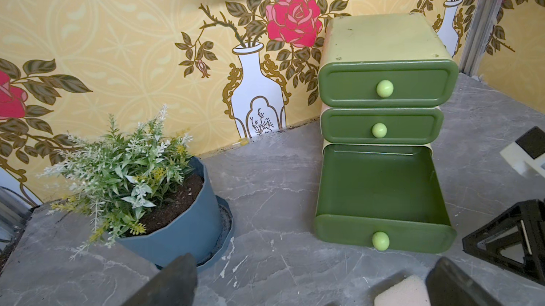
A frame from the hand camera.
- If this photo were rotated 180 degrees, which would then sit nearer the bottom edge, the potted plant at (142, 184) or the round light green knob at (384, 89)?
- the round light green knob
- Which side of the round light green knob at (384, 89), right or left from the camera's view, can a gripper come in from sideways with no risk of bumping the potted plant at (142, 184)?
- right
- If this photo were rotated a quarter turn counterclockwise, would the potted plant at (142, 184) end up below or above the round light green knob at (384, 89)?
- below
